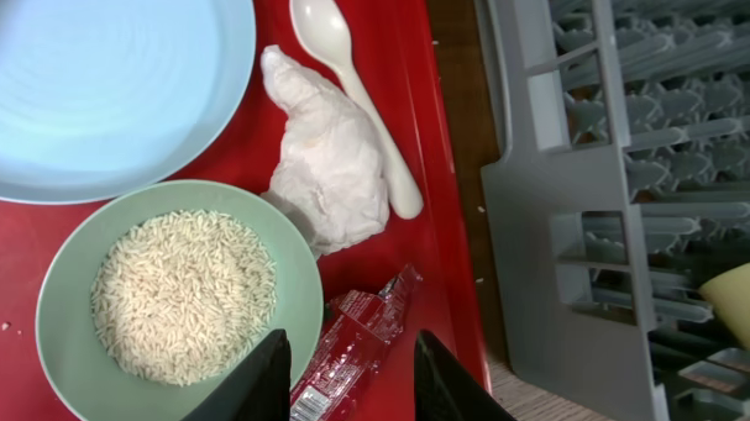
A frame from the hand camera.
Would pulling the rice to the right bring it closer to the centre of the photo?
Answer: yes
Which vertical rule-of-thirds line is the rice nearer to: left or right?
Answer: left
